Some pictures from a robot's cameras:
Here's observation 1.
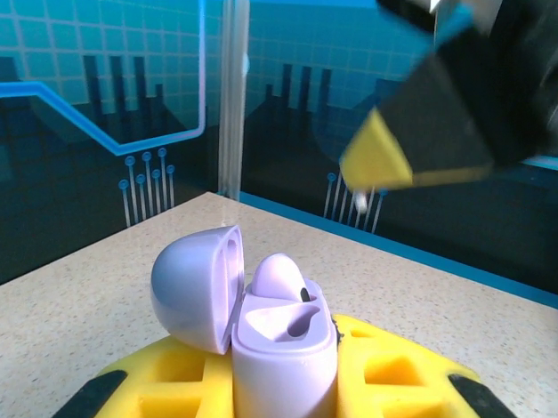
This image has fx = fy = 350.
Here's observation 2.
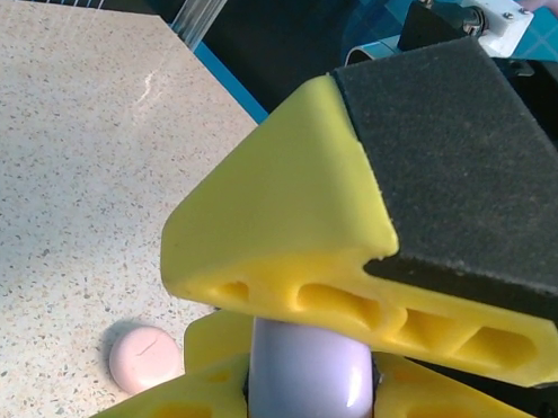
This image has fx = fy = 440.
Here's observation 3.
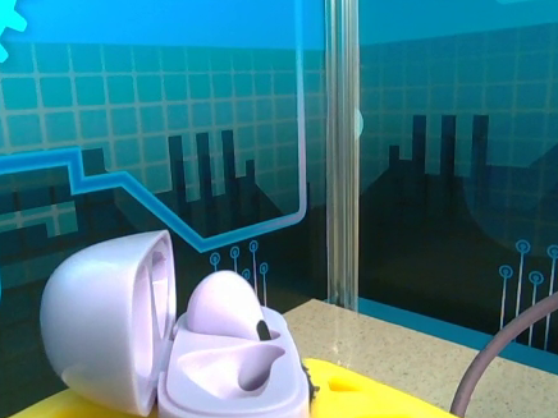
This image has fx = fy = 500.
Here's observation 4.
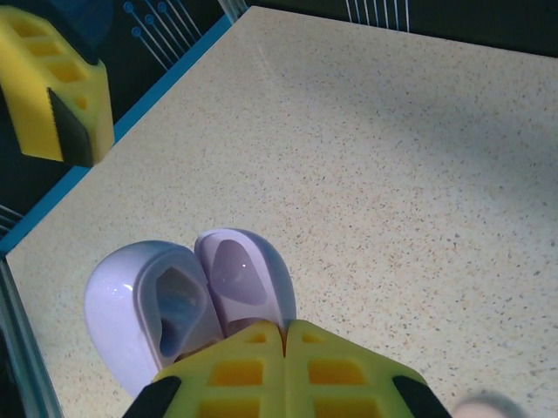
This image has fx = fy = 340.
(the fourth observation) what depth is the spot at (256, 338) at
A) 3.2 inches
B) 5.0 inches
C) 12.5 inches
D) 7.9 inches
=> A
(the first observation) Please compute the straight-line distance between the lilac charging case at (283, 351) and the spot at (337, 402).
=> 0.6 inches
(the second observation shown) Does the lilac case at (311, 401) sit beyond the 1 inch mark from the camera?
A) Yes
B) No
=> A
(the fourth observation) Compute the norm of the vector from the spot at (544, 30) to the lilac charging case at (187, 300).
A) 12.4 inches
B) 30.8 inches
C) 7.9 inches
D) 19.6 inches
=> D
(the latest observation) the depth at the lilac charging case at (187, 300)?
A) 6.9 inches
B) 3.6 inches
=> B
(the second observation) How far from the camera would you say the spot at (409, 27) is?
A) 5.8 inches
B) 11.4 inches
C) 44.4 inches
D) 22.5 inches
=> A
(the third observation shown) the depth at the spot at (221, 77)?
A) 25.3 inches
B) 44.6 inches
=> A
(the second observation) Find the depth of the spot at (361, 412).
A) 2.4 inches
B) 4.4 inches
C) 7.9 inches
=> A
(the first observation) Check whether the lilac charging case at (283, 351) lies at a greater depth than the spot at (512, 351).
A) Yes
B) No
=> B
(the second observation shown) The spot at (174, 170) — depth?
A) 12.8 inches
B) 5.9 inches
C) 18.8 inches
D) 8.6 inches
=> C
